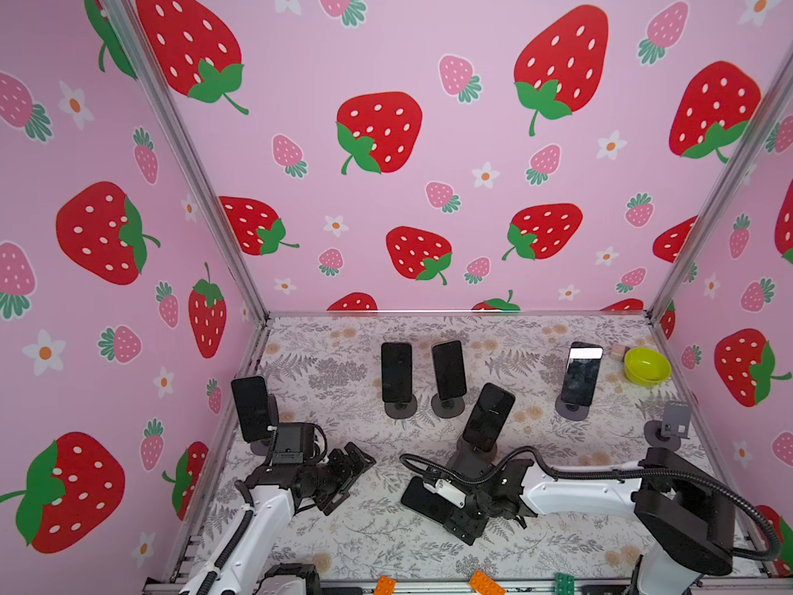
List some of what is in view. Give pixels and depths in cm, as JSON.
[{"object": "black phone on wooden stand", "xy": [484, 424], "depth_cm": 102.2}, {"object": "black phone", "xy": [583, 363], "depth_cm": 95.8}, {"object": "lime green plastic bowl", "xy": [645, 366], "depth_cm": 110.4}, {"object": "grey stand", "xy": [573, 412], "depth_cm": 102.2}, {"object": "green brick", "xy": [564, 584], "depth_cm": 76.8}, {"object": "black phone", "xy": [397, 363], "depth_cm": 95.5}]
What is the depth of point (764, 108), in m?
0.825
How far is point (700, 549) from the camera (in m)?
0.443
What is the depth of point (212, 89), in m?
0.808
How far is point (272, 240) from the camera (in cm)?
107.6
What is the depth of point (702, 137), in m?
0.891
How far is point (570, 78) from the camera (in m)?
0.800
